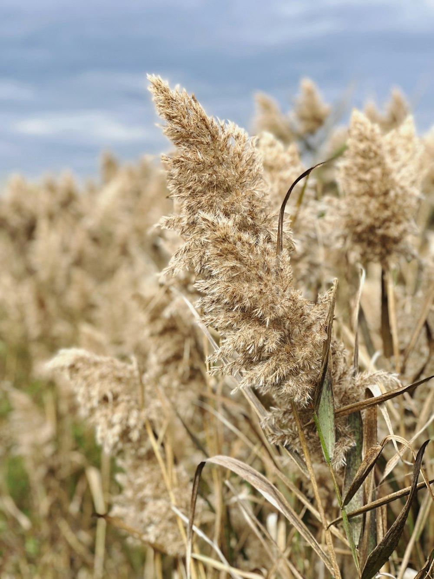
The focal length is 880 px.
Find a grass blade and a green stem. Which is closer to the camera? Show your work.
Grass blade: pixel (265, 493), depth ~ 67.4 cm
Green stem: pixel (338, 494), depth ~ 60.2 cm
Compare the depths: 60.2 < 67.4
Closer: green stem
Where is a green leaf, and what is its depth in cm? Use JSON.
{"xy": [352, 474], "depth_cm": 65.2}
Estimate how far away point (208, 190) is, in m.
0.61
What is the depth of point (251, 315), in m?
0.59
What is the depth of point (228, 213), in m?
0.60
